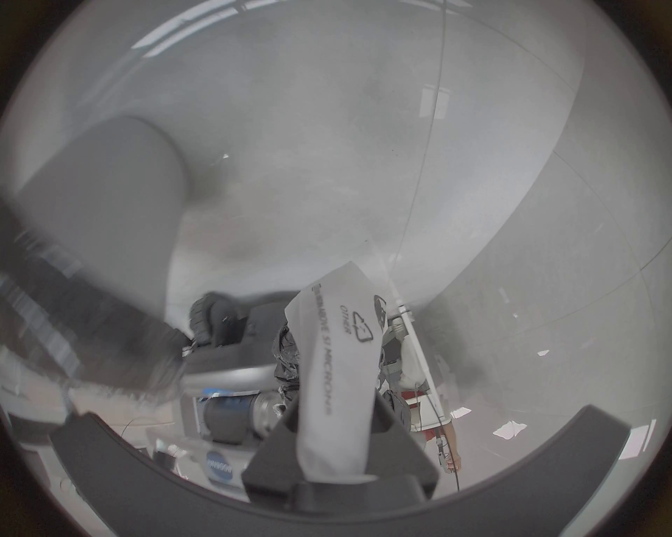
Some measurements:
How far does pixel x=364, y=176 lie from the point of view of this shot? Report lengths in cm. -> Maybe 26.4 cm.
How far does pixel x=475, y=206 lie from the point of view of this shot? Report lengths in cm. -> Maybe 39.8 cm.
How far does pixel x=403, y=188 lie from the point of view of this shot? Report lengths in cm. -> Maybe 30.3 cm.
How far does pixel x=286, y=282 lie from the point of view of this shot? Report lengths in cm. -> Maybe 48.0 cm.
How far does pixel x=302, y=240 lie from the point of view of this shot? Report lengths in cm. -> Maybe 35.5 cm.
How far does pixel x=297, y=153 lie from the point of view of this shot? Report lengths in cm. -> Maybe 20.5 cm.
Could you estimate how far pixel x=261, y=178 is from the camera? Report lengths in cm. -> Close to 22.0 cm.
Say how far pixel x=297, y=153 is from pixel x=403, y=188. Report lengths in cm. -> About 19.9 cm apart.
